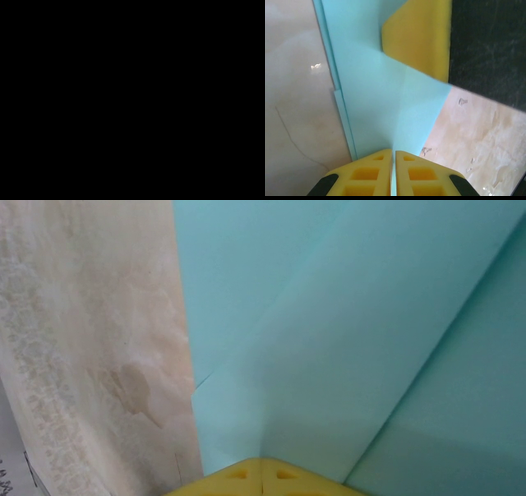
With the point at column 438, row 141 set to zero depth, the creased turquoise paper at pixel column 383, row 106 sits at -35 millimetres.
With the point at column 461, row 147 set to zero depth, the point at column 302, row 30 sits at -84 millimetres.
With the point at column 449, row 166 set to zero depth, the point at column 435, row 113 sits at -23 millimetres.
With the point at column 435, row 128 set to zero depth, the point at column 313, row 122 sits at -51 millimetres.
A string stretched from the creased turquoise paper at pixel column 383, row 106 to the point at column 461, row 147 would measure 97 millimetres.
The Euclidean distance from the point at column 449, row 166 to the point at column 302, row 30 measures 142 millimetres.
